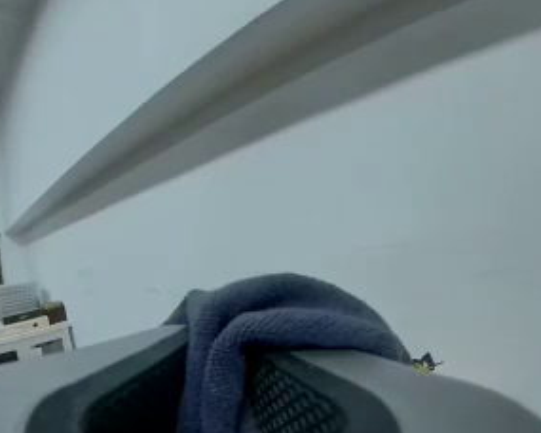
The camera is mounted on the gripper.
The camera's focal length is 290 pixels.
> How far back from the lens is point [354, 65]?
0.514 meters.
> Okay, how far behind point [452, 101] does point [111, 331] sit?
0.679 meters.
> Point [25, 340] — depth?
1.144 meters.
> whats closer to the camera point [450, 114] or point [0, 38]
Point [450, 114].
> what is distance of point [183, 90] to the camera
0.609 meters.
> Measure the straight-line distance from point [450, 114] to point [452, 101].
0.023 meters.
